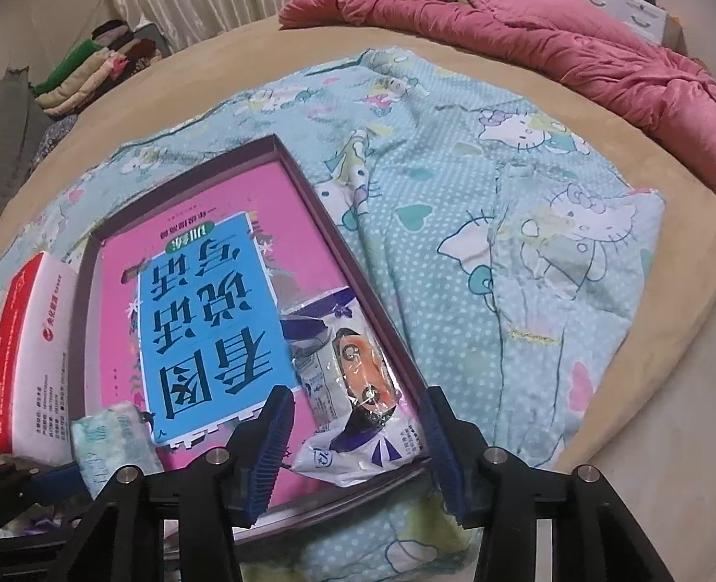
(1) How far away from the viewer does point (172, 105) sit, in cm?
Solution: 52.2 cm
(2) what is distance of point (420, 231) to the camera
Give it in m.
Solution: 0.223 m
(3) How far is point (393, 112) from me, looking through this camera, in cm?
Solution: 32.6 cm
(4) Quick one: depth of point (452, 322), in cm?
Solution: 18.5 cm
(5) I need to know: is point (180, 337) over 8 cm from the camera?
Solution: yes
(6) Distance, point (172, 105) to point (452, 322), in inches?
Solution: 27.8 in
